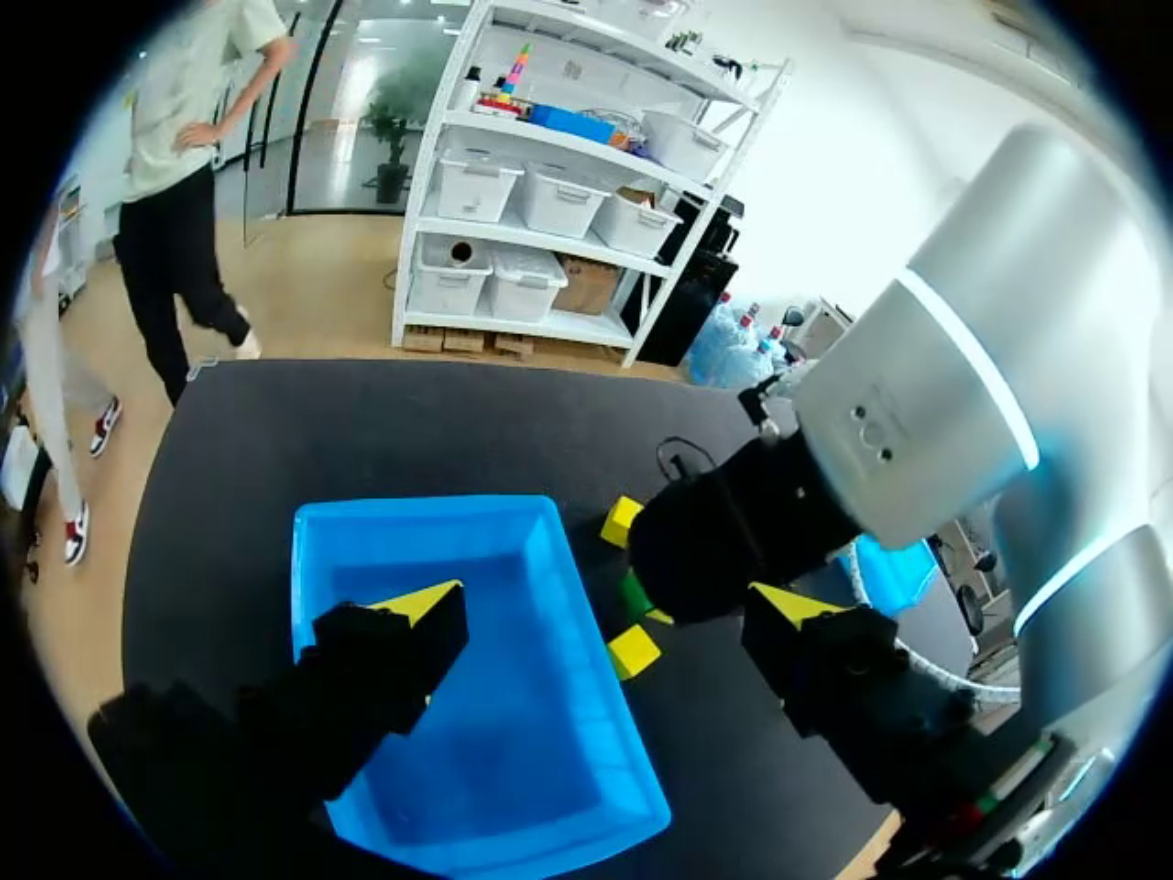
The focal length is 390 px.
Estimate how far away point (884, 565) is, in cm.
37.5
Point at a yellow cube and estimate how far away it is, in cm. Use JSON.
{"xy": [616, 527], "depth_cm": 32.1}
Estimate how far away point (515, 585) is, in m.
0.272
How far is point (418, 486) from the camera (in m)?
0.295
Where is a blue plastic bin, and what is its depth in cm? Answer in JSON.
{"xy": [543, 743], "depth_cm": 20.1}
